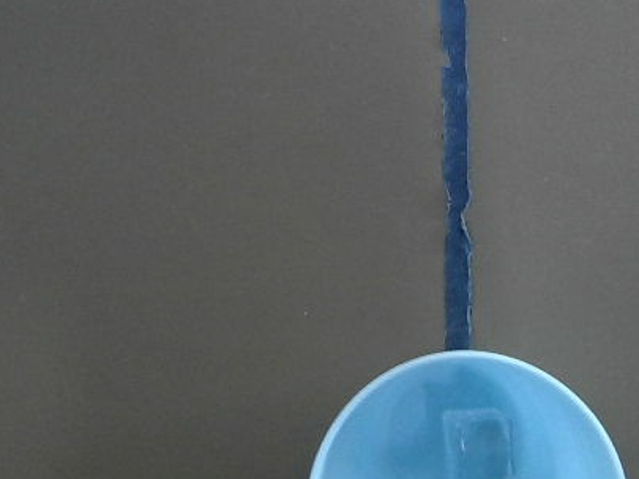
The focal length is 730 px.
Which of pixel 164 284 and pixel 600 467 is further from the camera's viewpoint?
pixel 164 284

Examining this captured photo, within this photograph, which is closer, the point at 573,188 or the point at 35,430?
the point at 573,188

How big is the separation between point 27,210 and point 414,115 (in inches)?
5.79

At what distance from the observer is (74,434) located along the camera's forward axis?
275 mm

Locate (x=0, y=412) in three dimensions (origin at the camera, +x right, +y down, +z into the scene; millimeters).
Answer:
(-113, 61, 279)

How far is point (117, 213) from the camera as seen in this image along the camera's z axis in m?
0.278

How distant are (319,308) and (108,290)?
0.254 feet

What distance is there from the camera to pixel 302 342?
267 mm

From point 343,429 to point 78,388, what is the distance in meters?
0.128

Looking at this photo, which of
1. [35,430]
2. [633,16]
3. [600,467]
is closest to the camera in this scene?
[600,467]

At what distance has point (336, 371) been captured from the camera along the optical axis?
0.264m

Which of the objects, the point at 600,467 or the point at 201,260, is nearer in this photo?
the point at 600,467

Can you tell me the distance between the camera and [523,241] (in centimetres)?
25.8

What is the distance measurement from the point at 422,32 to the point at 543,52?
46mm

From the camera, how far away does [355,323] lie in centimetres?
26.4

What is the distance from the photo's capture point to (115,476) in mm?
273

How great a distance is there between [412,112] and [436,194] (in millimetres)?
32

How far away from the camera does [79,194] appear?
0.918 ft

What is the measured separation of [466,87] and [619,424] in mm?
132

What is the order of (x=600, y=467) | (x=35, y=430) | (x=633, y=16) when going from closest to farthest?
(x=600, y=467), (x=633, y=16), (x=35, y=430)

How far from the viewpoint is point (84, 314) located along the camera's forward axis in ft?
0.910

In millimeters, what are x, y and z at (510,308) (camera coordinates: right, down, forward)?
(68, 25, 258)

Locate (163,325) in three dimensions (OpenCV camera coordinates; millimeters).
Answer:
(-56, 31, 273)
